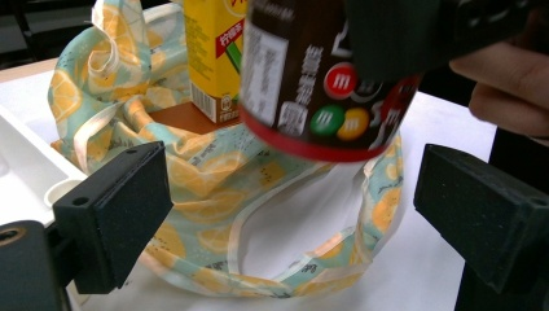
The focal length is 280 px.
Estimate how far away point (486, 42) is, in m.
0.064
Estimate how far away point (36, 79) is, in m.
0.358
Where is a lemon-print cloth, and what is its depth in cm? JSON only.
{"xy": [121, 79], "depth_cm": 19.1}
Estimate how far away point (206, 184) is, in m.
0.173
